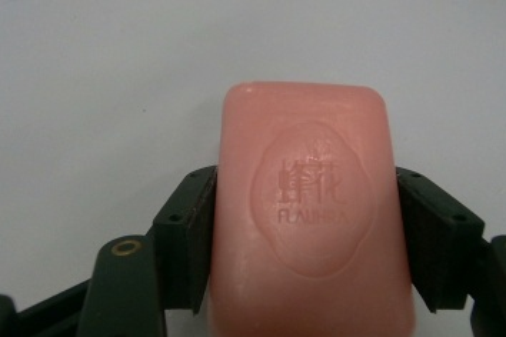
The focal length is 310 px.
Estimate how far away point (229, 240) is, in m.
0.08
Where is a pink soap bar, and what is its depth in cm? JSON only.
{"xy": [309, 276], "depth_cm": 7.4}
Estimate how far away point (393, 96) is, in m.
0.13
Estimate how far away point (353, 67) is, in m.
0.14
